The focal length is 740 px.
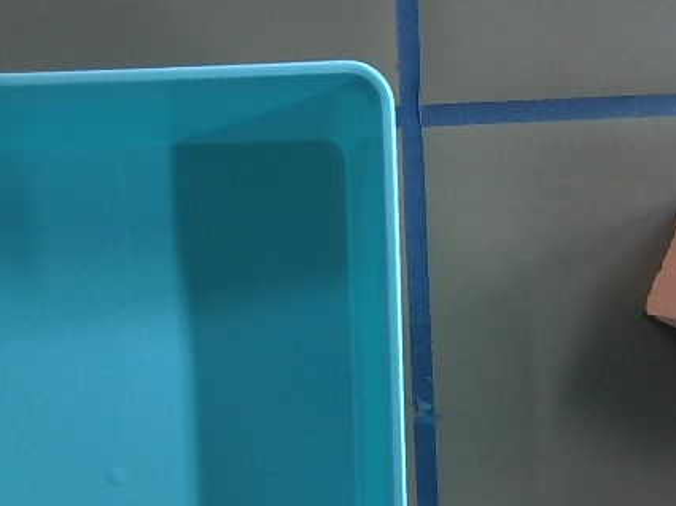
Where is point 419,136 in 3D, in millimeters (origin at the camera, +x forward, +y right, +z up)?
(342, 37, 54)

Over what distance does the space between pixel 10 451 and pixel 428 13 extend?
27.7 centimetres

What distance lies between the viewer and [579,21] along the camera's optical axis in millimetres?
343

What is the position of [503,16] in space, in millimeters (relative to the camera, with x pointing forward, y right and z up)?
(342, 75, 107)

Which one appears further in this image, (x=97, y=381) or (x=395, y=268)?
(x=97, y=381)

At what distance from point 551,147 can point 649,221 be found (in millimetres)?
58

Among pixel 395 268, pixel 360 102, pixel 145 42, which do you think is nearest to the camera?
pixel 395 268

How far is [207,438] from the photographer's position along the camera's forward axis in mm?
339

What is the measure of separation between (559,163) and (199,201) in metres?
0.166

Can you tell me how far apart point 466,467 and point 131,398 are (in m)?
0.160

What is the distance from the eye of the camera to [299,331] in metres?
0.340

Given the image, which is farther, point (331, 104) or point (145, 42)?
point (145, 42)

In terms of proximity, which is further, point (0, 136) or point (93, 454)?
point (93, 454)

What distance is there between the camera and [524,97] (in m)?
0.343

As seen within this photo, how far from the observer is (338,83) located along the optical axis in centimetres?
24.8

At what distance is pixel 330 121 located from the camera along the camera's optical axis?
30.5 centimetres

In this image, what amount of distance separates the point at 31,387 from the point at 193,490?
88mm

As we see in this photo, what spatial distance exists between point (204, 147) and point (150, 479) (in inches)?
6.11

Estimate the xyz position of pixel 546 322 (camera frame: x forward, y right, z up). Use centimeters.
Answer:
(34.6, 9.7, -3.2)

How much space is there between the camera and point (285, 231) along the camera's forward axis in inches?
13.33

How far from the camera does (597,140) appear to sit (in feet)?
1.131

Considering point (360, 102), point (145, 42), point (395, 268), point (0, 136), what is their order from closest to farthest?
point (395, 268)
point (360, 102)
point (0, 136)
point (145, 42)

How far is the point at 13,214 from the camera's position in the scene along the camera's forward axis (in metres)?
0.334
